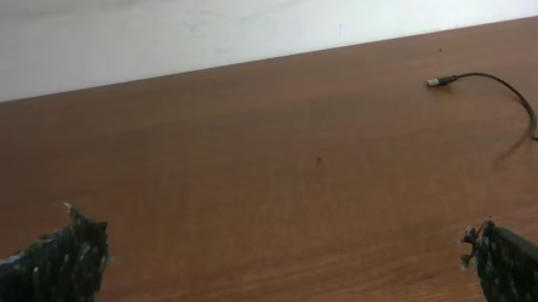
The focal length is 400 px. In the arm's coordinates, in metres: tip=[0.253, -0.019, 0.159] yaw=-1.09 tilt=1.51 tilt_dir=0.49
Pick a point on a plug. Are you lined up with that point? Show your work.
Plug: pixel (439, 81)
Spot straight below the gripper: below the image
Gap right in the image ~ 0.153 m
Gap up in the image ~ 0.380 m
Image right, in the arm's axes = (cos(yaw), sin(yaw)) = (cos(-1.09), sin(-1.09)) = (0.462, -0.887)
Image up, in the arm's axes = (-sin(yaw), cos(yaw)) = (0.887, 0.462)
Move = gap right * image right + gap up * image up = 0.153 * (0.462, -0.887) + 0.380 * (0.887, 0.462) = (0.408, 0.040) m
Goal = tip + move = (0.253, -0.019) + (0.408, 0.040) = (0.661, 0.021) m
Length of the move = sqrt(0.408**2 + 0.040**2) = 0.410 m
Lined up (within 0.02 m)? 0.410 >= 0.02, so no
